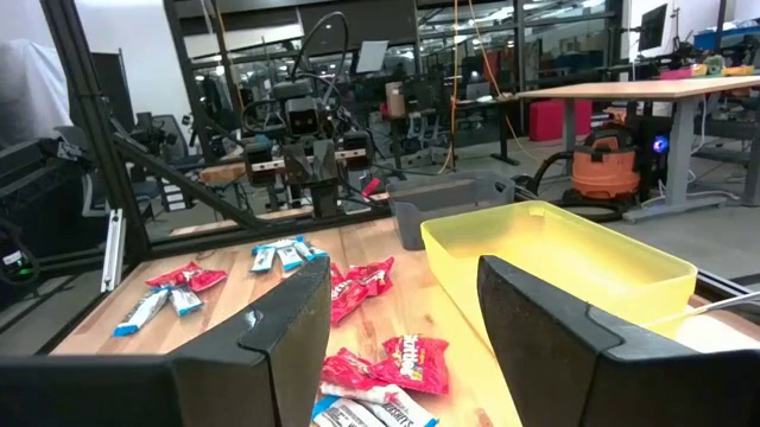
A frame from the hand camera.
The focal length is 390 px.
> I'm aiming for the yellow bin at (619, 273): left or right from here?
right
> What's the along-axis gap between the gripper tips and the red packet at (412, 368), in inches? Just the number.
6.7
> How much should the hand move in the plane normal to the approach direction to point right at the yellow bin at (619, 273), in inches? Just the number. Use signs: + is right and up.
10.2, -6.3
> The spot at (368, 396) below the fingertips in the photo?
yes
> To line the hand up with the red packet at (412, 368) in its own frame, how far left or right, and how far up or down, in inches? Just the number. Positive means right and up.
0.7, -7.4
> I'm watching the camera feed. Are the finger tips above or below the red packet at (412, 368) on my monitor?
above
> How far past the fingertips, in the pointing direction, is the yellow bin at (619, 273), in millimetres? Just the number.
282
